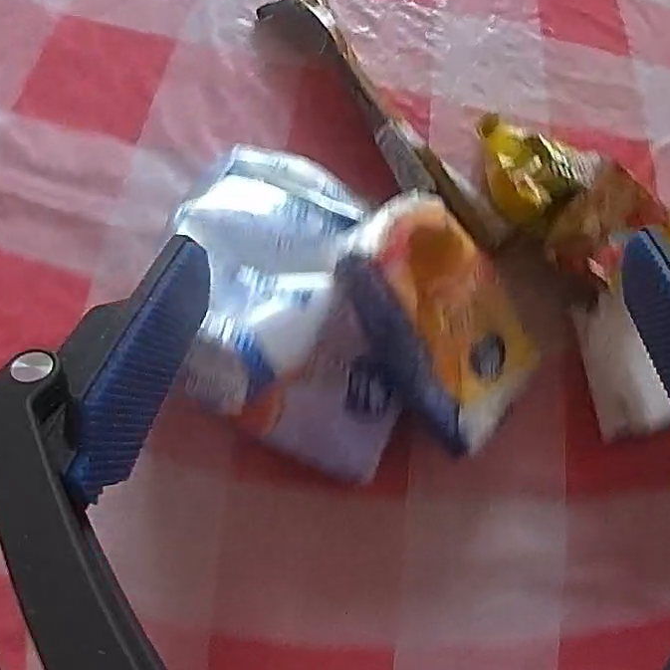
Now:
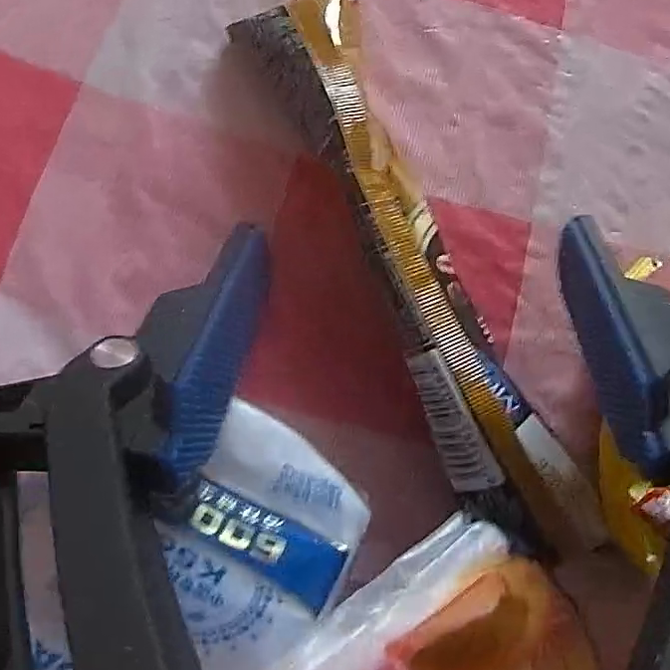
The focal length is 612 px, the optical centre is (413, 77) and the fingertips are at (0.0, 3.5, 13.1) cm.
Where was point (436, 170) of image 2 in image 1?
[378, 75]
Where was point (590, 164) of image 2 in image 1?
[460, 69]
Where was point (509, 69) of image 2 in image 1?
[410, 28]
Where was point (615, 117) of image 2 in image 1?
[471, 48]
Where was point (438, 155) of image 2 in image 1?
[376, 66]
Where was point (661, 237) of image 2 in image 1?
[505, 104]
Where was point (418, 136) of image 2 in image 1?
[364, 57]
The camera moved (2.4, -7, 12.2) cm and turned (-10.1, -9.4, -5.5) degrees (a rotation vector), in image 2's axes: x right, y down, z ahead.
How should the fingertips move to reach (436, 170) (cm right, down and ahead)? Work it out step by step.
In image 1: (378, 75)
Lens distortion: small
Corrected for the turn = (378, 75) rotated by (10.1, 9.4, 5.5) degrees = (485, -33)
Parallax in y = -33 − 170 = -203 px
Pixels from centre = -33 − 77 = -110 px
Depth = (focal length × move down − pixels from centre × move ahead) / parallax = (612 × (-7) − (-110) × 12.2) / (-203) = (-4284 − (-1342)) / (-203) = -2942 / (-203) = 14.5 cm
Right of the camera = (x − centre x) × depth / focal length = (436 − 413) × 14.5 / 612 = 0.5 cm
Down from the camera = (y − centre y) × depth / focal length = (170 − 77) × 14.5 / 612 = 2.2 cm
From the fingertips = (right, down, depth) − fingertips = (0.5, 2.2, 14.5) − (0.0, 3.5, 13.1) = (0.5, -1.3, 1.4) cm
Would closing now pinch that exact spot? no
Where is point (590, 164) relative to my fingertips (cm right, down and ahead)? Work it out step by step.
In image 1: (460, 69)
Lens distortion: small
Corrected for the turn = (460, 69) rotated by (10.1, 9.4, 5.5) degrees = (571, -32)
Parallax in y = -32 − 164 = -196 px
Pixels from centre = -32 − 77 = -109 px
Depth = (focal length × move down − pixels from centre × move ahead) / parallax = (612 × (-7) − (-109) × 12.2) / (-196) = (-4284 − (-1329.8)) / (-196) = -2954.2 / (-196) = 15.1 cm
Right of the camera = (x − centre x) × depth / focal length = (590 − 413) × 15.1 / 612 = 4.4 cm
Down from the camera = (y − centre y) × depth / focal length = (164 − 77) × 15.1 / 612 = 2.1 cm
From the fingertips = (right, down, depth) − fingertips = (4.4, 2.1, 15.1) − (0.0, 3.5, 13.1) = (4.4, -1.4, 2.0) cm
Would closing now pinch that exact spot? no
